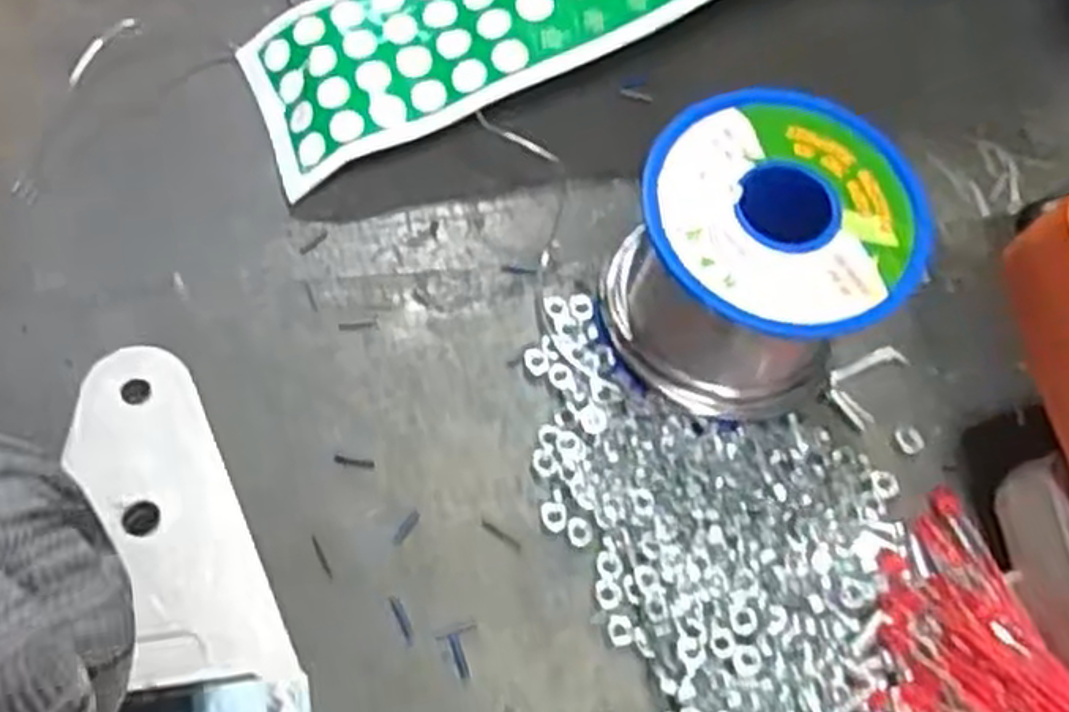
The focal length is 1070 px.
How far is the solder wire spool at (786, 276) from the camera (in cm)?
28.0
